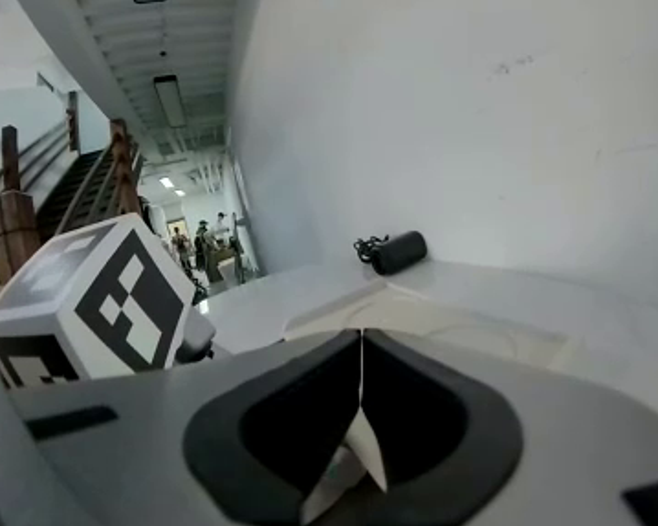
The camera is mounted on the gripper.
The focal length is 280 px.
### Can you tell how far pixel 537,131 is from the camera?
~27.2 cm.

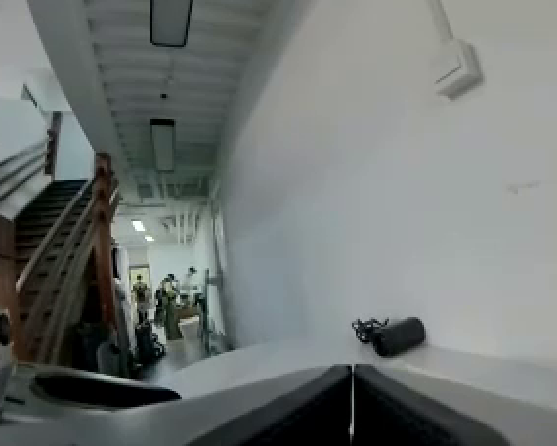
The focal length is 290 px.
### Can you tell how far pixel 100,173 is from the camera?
~286.3 cm.

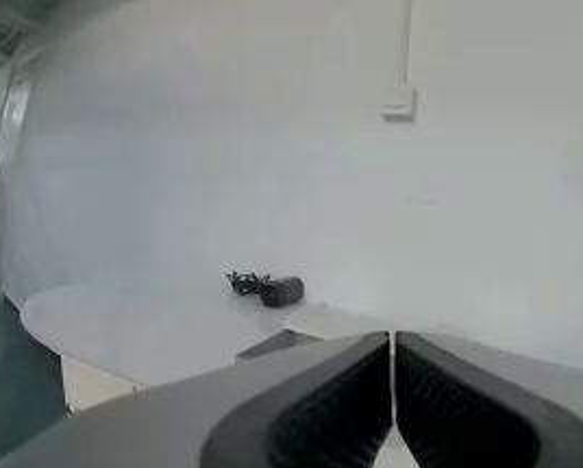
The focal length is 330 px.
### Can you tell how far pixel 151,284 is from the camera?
~132.3 cm.

